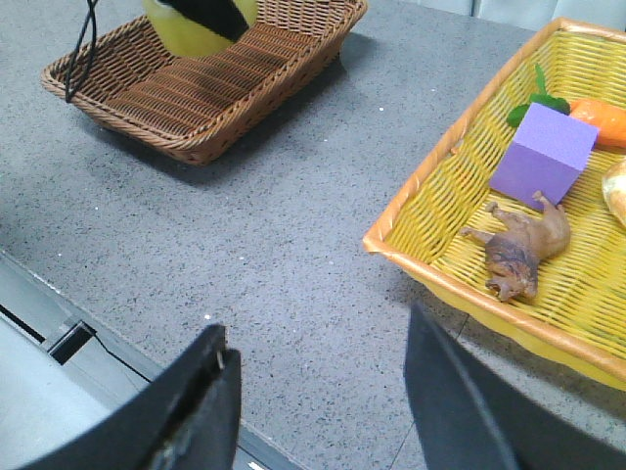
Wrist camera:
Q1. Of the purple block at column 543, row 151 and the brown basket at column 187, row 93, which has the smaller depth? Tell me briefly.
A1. I'd say the purple block.

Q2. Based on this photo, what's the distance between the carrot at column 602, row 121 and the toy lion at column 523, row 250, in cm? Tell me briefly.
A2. Straight line: 18 centimetres.

